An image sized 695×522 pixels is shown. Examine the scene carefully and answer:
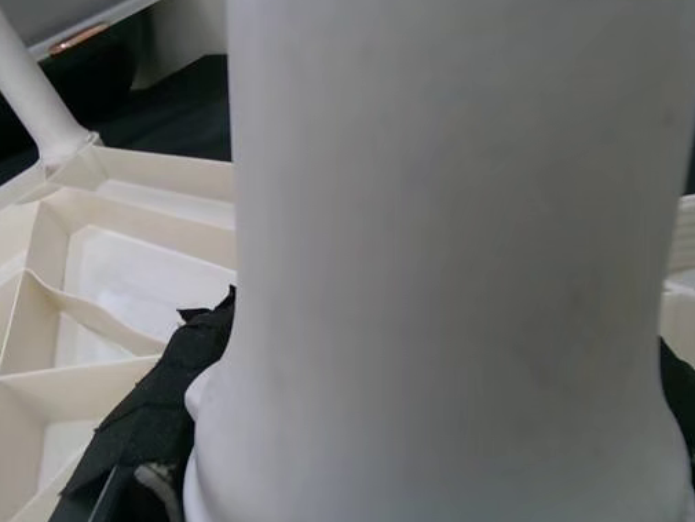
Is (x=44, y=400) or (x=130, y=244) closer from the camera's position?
(x=44, y=400)

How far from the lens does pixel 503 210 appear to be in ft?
0.19

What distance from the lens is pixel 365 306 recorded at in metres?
0.06

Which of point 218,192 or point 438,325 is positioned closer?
point 438,325

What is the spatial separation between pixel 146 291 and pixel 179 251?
0.112 ft

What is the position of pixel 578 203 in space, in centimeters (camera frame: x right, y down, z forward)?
(2.4, -0.6, 5.8)

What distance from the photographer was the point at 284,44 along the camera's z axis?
2.37 inches

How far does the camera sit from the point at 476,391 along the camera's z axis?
62mm

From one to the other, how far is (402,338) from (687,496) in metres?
0.04

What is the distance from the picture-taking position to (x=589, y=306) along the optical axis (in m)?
0.06

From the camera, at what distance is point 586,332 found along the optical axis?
0.207 ft

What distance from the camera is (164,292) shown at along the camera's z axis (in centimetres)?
30.8

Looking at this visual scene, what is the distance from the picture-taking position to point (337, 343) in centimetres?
6.4

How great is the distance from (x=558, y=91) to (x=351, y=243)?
2.6cm

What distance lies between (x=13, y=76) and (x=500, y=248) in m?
0.49

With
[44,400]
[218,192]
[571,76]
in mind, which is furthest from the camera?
[218,192]

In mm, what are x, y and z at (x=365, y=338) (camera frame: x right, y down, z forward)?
(2, 9, 63)

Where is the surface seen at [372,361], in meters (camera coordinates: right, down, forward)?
(0.003, 0.011, 0.063)

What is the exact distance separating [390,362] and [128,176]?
0.41 meters

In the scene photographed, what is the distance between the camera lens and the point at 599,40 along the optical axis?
53 millimetres

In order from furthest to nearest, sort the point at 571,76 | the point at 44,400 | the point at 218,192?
the point at 218,192 → the point at 44,400 → the point at 571,76

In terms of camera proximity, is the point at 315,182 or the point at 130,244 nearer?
the point at 315,182

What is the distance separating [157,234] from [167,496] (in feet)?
1.01
